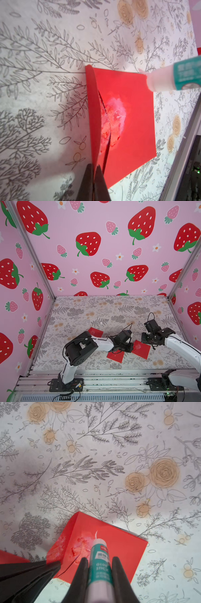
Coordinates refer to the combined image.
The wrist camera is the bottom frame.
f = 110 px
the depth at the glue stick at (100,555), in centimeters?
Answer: 7.8 cm
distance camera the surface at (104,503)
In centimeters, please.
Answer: 16.4 cm
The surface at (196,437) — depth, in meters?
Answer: 0.147 m
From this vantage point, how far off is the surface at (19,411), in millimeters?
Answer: 162 mm
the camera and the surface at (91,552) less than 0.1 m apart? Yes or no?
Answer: yes
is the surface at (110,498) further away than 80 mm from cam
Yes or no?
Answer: yes
